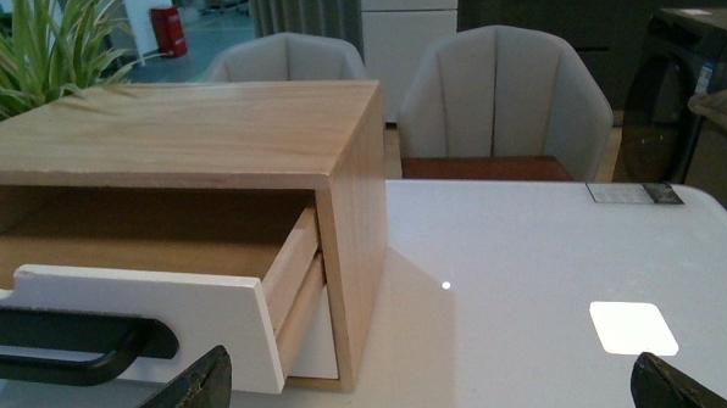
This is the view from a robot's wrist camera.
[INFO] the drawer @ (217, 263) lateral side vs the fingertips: left
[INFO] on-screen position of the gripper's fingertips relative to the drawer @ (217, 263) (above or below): below
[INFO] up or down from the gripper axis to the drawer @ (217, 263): down
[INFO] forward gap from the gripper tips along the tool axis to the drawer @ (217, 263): 26 centimetres
